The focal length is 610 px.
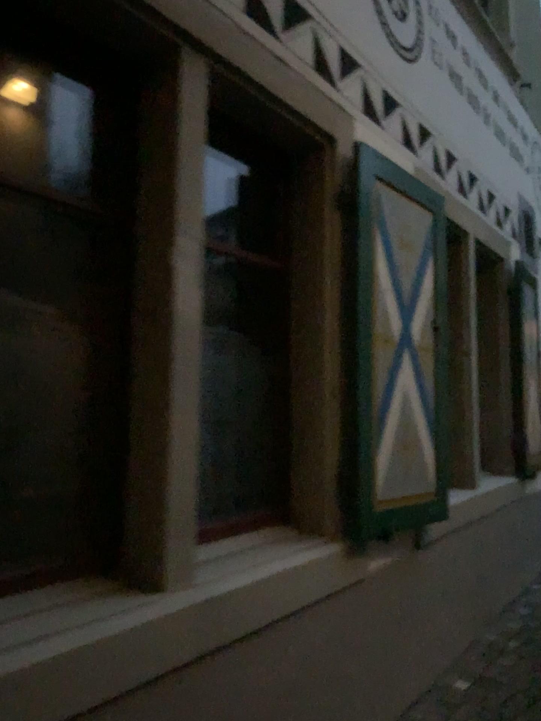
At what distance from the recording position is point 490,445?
426cm

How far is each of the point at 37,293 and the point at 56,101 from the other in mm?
863

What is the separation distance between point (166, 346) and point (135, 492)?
41cm

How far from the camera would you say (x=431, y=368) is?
2912 millimetres

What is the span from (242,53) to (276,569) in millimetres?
1619

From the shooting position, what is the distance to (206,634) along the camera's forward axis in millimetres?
1638

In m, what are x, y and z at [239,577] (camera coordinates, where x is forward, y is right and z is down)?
(1.77, -0.09, 0.65)

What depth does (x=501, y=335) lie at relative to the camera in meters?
4.41

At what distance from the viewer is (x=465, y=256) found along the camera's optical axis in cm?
382

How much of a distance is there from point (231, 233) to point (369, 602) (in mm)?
1646

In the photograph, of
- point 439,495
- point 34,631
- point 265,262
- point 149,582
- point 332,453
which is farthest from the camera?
point 439,495

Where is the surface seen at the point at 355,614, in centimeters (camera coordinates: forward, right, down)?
(231, 32, 99)

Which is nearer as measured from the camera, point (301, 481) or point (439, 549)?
point (301, 481)

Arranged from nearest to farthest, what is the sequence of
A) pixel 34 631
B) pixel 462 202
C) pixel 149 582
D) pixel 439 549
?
pixel 34 631, pixel 149 582, pixel 439 549, pixel 462 202

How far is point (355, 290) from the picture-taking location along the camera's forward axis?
2.37m

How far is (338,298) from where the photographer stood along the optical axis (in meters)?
2.36

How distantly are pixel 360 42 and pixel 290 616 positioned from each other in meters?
2.29

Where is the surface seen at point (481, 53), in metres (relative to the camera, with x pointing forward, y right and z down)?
(4.31, 1.50, -2.12)

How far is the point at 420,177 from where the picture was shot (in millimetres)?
3102

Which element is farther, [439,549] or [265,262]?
[439,549]

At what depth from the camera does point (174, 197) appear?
170 cm

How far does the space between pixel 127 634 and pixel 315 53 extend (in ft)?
6.70

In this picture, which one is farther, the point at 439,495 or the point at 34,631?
the point at 439,495
